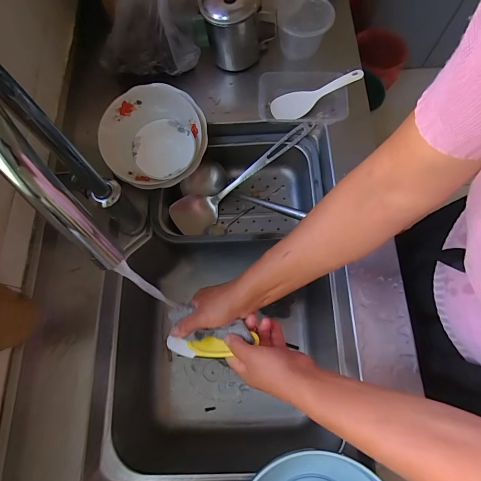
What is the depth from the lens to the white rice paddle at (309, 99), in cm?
63.6
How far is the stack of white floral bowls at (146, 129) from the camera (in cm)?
58.4
